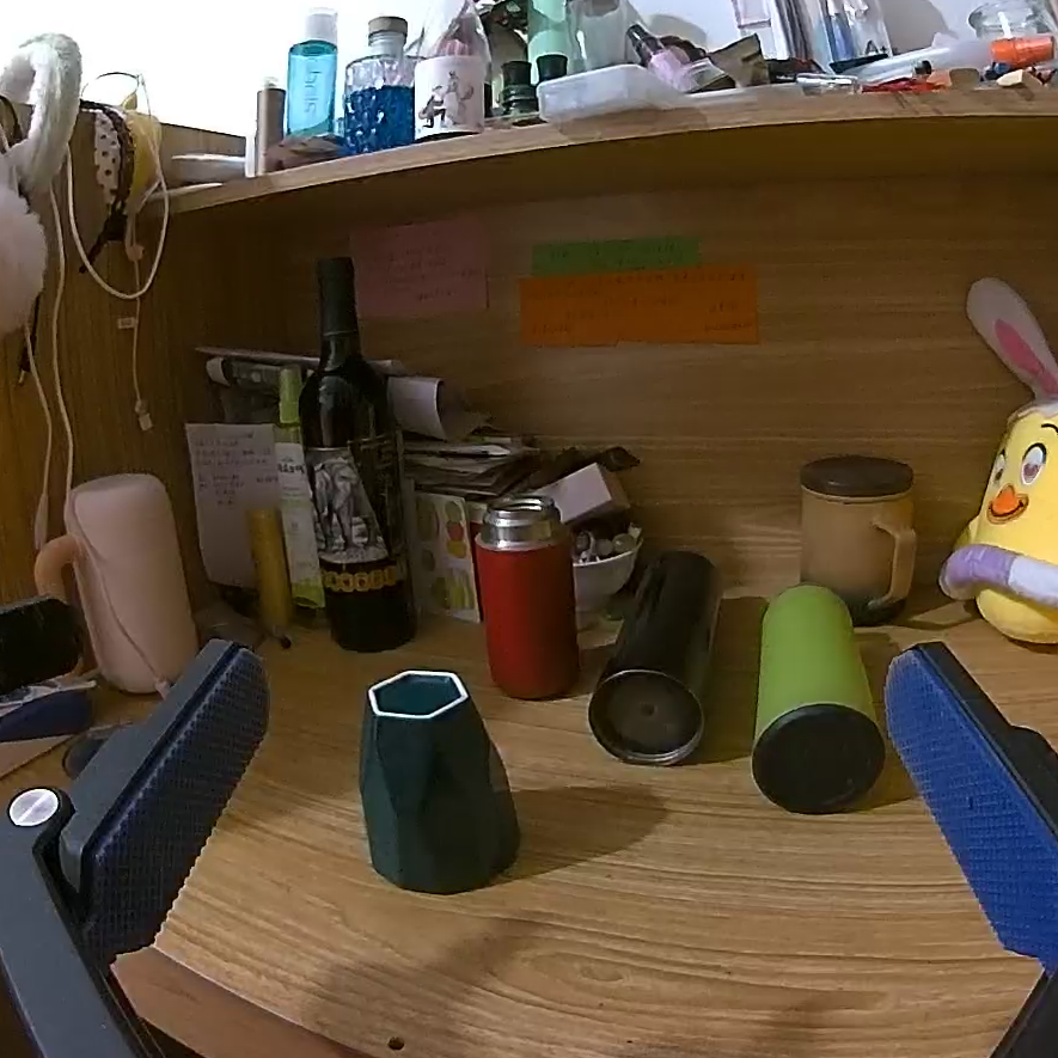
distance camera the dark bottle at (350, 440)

~51.0 centimetres

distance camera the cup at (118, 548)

~42.5 centimetres

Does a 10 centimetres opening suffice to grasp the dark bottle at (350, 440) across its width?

yep

